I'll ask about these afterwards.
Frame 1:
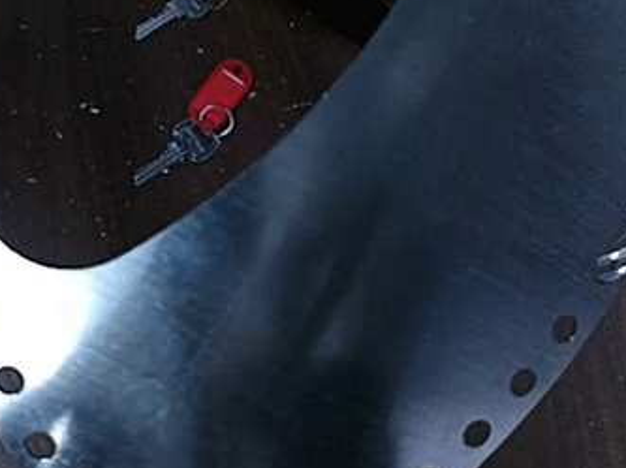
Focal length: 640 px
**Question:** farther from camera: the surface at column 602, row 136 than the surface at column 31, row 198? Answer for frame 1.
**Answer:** No

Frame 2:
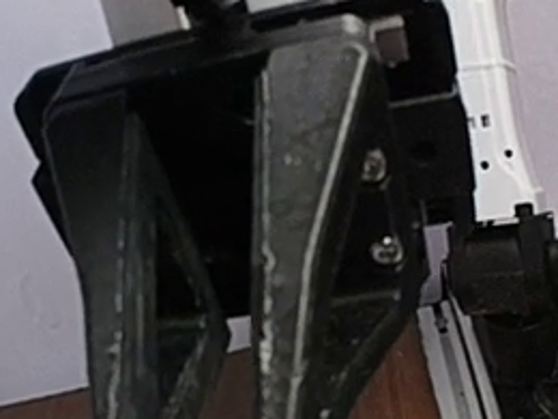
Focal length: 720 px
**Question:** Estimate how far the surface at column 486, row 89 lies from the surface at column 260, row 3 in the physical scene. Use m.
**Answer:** 0.345

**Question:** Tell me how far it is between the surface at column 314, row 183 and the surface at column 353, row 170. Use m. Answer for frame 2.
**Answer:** 0.009

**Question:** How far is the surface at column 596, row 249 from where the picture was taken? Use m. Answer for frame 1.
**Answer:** 0.087

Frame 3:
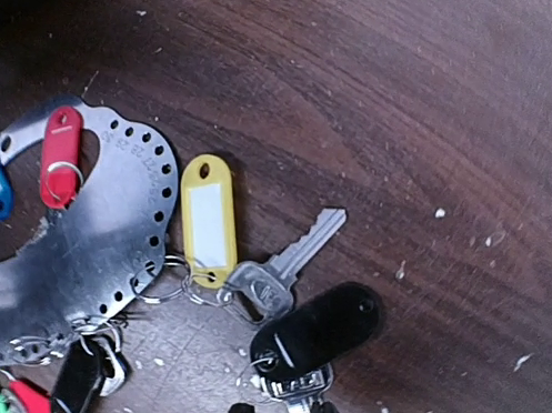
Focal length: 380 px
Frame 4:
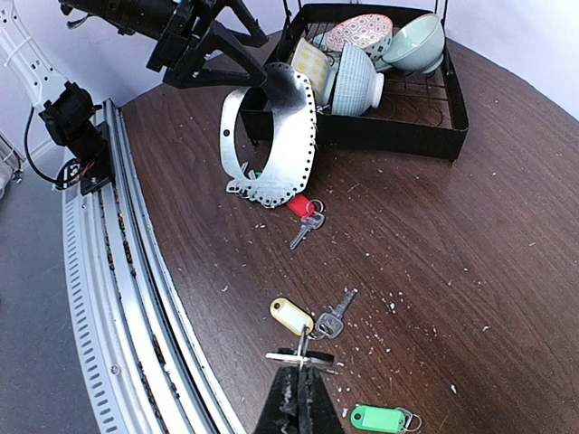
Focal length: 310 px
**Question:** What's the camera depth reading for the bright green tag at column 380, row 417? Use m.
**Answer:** 0.222

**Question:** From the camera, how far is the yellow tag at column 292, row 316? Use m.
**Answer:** 0.288

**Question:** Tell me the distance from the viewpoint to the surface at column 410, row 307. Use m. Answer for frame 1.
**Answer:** 0.082

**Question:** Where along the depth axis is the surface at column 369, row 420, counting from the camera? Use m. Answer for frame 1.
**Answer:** 0.085

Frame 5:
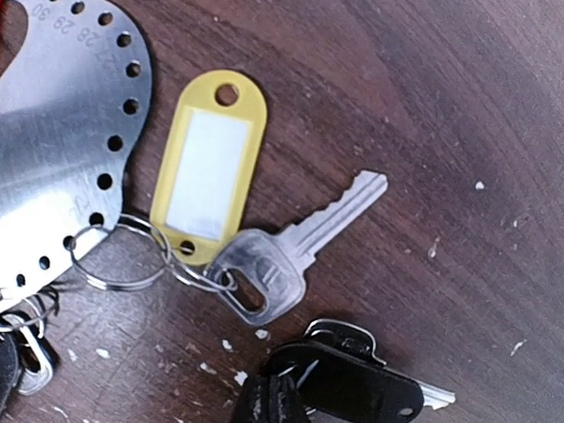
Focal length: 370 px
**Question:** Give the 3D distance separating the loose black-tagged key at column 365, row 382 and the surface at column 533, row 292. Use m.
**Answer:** 0.073

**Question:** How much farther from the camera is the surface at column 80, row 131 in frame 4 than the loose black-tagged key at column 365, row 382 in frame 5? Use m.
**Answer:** 0.329

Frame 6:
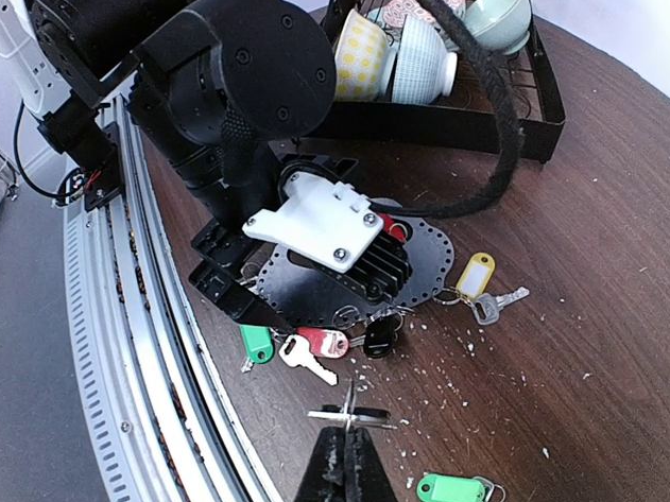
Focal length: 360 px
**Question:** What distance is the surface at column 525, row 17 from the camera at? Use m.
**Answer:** 0.323

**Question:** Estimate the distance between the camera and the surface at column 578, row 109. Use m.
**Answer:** 0.359

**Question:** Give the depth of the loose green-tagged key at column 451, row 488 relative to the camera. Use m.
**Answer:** 0.205

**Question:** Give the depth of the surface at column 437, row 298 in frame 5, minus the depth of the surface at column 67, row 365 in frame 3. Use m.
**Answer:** -0.036

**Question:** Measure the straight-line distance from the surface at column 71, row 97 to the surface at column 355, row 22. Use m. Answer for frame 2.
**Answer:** 0.060

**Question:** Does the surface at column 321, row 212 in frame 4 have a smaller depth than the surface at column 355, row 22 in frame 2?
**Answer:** No

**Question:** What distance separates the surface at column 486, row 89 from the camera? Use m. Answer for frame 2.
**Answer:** 0.467

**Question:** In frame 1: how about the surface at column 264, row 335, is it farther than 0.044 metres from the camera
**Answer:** Yes

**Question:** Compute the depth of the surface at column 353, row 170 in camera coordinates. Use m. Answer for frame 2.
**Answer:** 0.121

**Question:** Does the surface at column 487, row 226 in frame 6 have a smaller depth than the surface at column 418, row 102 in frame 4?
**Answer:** Yes

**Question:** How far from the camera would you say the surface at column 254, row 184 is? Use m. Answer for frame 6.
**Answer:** 0.202

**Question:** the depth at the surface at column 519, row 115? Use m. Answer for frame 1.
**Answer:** 0.081

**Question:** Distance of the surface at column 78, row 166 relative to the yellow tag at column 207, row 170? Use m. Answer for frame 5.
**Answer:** 0.033

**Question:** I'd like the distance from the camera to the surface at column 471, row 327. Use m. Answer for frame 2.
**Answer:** 0.633

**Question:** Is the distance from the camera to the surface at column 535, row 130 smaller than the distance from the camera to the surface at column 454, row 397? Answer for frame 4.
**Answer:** No

